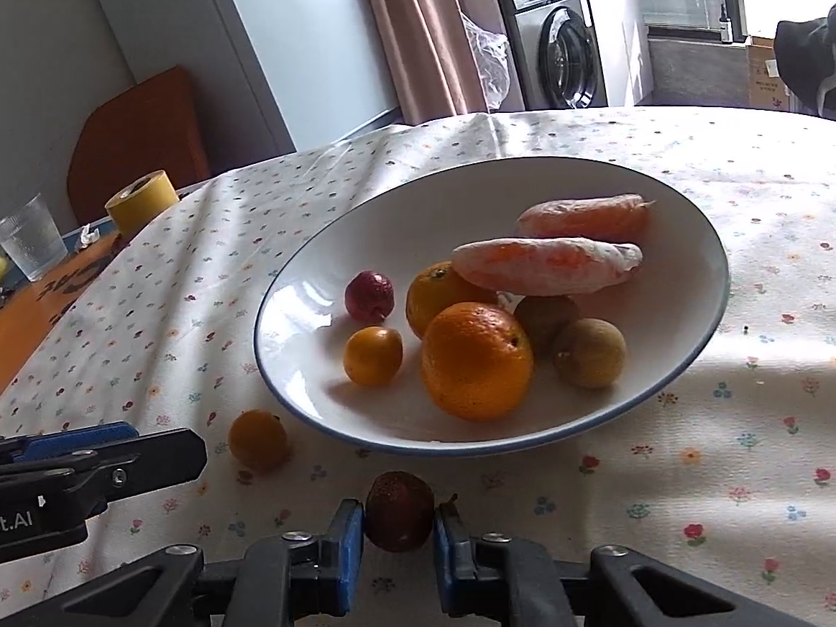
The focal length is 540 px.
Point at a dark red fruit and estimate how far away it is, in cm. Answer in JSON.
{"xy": [369, 298], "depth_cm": 25.0}
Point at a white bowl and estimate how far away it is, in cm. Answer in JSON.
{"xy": [668, 310], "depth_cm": 19.0}
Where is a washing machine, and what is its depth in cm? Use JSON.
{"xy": [544, 6], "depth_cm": 135.9}
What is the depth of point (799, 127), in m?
0.317
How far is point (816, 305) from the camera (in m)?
0.190
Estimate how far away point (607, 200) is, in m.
0.228
